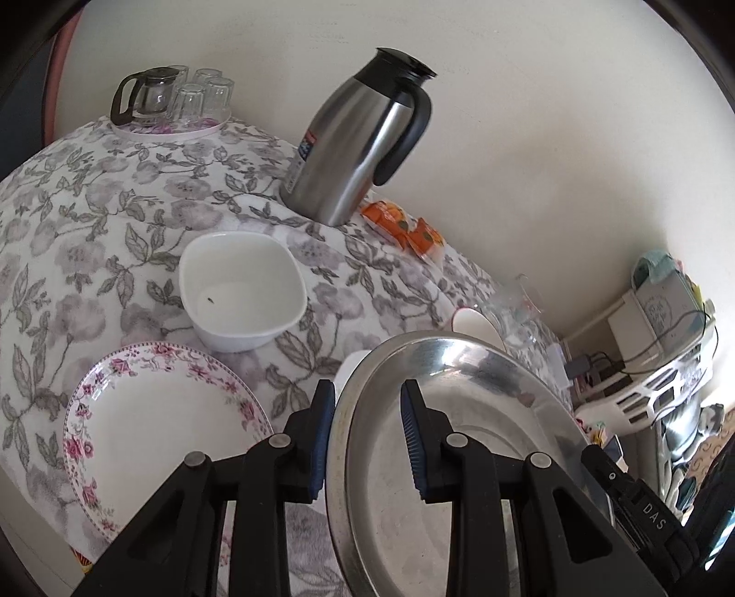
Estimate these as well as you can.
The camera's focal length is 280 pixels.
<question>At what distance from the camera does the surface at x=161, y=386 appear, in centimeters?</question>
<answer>18.2 cm.</answer>
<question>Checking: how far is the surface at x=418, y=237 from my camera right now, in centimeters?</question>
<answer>45.5 cm.</answer>
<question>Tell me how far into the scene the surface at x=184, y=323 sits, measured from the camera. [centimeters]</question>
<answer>22.6 cm.</answer>
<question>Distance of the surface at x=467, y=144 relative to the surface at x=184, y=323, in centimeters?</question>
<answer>56.0 cm.</answer>
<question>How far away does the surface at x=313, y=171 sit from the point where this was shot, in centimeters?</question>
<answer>33.9 cm.</answer>
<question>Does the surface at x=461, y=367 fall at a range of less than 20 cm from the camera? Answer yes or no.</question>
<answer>Yes.</answer>
